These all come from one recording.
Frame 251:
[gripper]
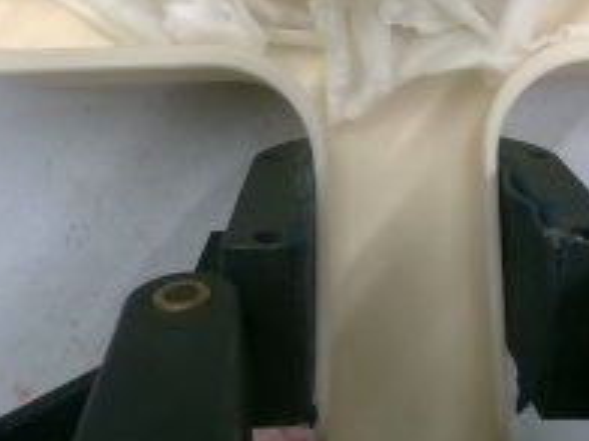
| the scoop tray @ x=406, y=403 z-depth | 9.5 cm |
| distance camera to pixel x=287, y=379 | 7.5 cm |
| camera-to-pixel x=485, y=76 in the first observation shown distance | 9.7 cm |
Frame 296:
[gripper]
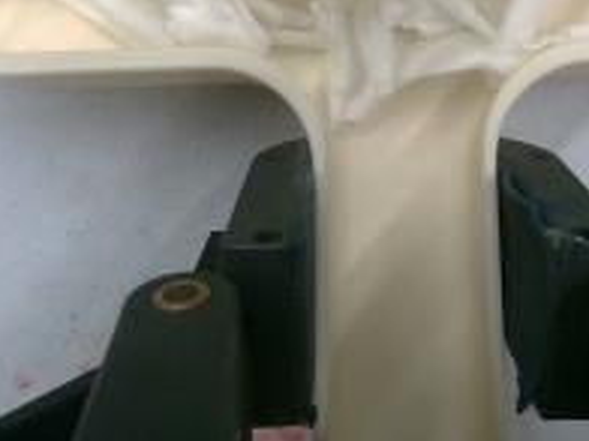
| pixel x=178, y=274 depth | 7.5 cm |
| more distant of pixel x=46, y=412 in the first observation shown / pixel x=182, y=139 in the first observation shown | pixel x=182, y=139 in the first observation shown |
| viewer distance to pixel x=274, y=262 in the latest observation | 7.2 cm |
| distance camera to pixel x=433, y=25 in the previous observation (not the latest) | 9.5 cm |
